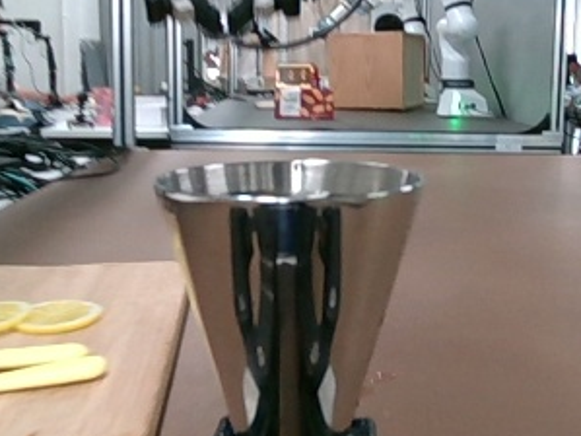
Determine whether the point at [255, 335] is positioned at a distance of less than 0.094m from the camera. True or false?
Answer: false
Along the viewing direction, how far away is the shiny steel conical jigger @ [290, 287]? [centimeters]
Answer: about 11.4cm
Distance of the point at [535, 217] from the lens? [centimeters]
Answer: about 96.4cm
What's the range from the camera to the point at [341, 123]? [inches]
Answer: about 100.7in
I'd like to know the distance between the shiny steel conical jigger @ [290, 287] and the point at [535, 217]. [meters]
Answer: about 0.908m
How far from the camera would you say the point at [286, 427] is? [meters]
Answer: about 0.125m
